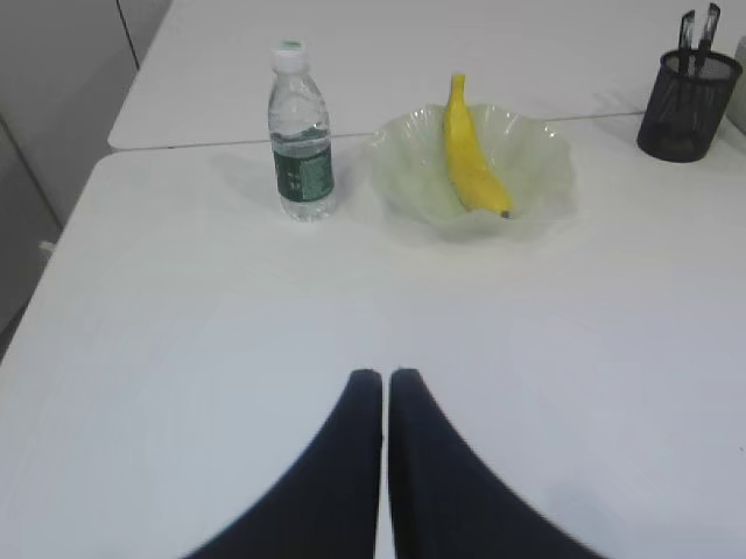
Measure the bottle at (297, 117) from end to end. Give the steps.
Physical span ≈ 17.6 cm
Edge pixels: (288, 41), (310, 220)
Apparent span = √((310 − 288)² + (220 − 41)²) = 180 px
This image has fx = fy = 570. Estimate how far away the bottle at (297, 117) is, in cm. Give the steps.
Depth = focal length × physical span ÷ apparent span = 570 × 17.6 ÷ 180 = 55.7 cm
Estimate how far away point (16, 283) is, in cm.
137.5
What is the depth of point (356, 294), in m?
0.518
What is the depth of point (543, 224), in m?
0.583
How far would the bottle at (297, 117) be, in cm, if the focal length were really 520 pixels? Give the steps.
Depth = focal length × physical span ÷ apparent span = 520 × 17.6 ÷ 180 = 50.8 cm
